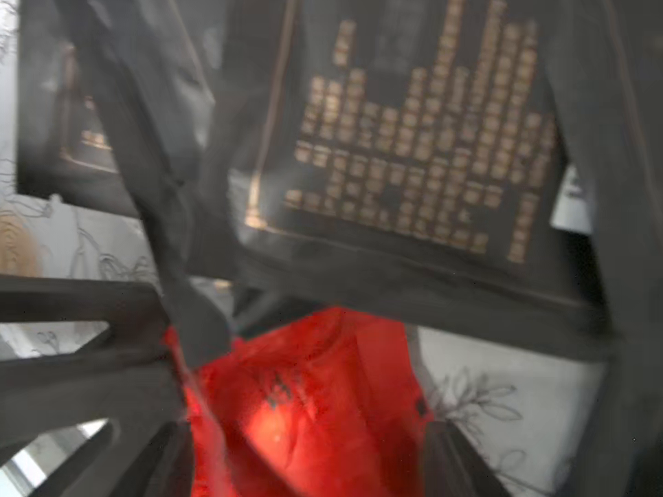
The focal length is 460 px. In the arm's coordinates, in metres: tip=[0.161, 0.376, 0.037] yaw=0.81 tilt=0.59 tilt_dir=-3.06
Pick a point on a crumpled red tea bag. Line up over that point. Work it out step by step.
Crumpled red tea bag: at (295, 457)
Where the gripper would land: (326, 427)
Error right in the picture ≈ -0.007 m
Error up in the picture ≈ -0.008 m
Picture right, in the arm's axes = (cos(yaw), sin(yaw)) = (cos(0.81), sin(0.81)) = (0.689, 0.724)
Picture up, in the arm's axes = (-sin(yaw), cos(yaw)) = (-0.724, 0.689)
Move = error right × picture right + error up × picture up = -0.007 × (0.689, 0.724) + (-0.008) × (-0.724, 0.689) = (0.001, -0.011) m
Goal = tip + move = (0.161, 0.376) + (0.001, -0.011) = (0.162, 0.365) m
Length of the move = √(0.001² + (-0.011)²) = 0.011 m
Lined up before moving (within 0.02 m)? 0.011 < 0.02, so yes
